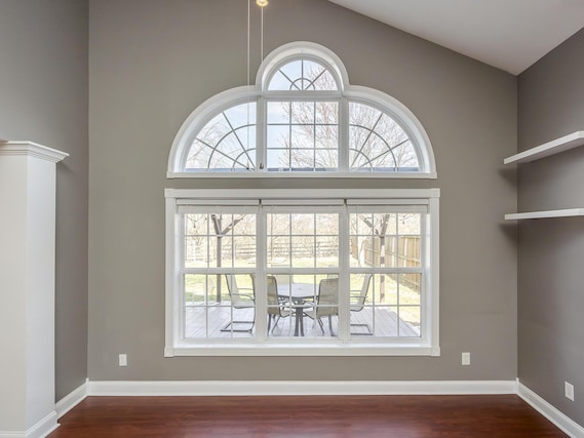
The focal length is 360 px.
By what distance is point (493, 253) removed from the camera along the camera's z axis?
11.2 feet

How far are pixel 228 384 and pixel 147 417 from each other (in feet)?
2.40

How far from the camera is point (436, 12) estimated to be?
2.98m

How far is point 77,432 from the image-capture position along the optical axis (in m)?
2.90

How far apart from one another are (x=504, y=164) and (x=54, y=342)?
14.3ft

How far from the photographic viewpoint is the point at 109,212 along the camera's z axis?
351 cm

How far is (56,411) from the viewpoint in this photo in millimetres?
3077

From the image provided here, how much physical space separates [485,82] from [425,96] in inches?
24.0

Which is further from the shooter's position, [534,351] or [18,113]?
[534,351]

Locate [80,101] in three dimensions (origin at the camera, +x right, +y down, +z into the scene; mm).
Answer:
(-1978, -1107, 3397)

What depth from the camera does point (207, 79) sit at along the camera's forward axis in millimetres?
3496

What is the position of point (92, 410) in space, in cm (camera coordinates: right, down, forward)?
(-176, 170, 321)

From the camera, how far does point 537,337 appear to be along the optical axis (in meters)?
3.13

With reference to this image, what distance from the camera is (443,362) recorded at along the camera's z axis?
3409 millimetres

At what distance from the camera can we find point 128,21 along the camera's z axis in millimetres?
3508

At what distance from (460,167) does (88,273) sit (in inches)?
148

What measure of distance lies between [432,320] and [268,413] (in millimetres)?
1747

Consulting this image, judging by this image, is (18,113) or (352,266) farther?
(352,266)

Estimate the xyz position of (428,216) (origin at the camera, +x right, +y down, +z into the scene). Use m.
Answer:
(1.34, -0.02, 3.45)

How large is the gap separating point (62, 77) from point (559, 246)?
14.5 feet
